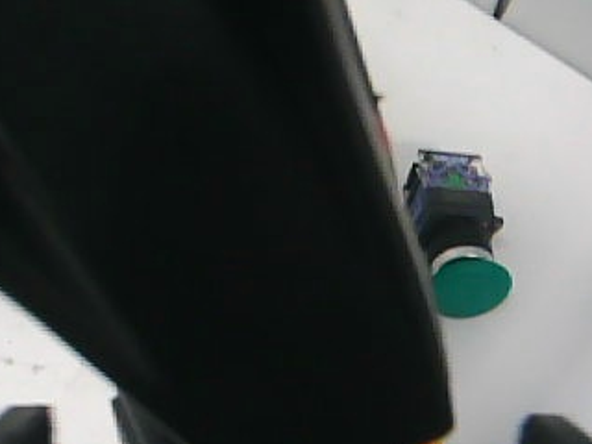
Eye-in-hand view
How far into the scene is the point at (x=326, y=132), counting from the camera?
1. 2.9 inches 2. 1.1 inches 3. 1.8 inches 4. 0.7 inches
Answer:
1
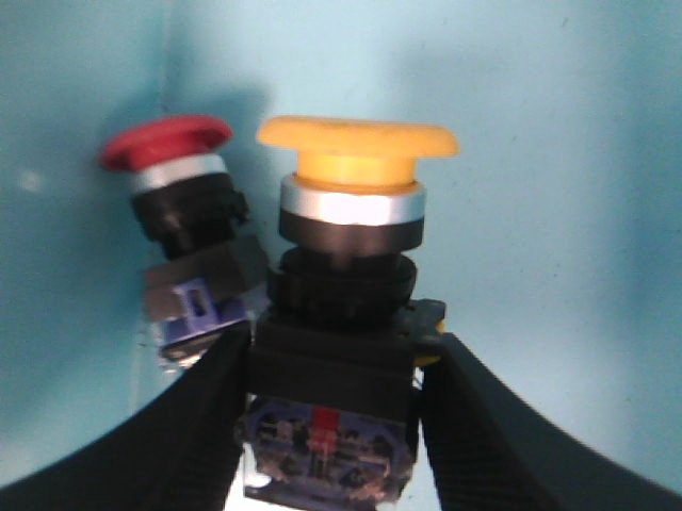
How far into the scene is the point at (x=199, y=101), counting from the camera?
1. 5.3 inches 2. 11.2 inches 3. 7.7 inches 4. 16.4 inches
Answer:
3
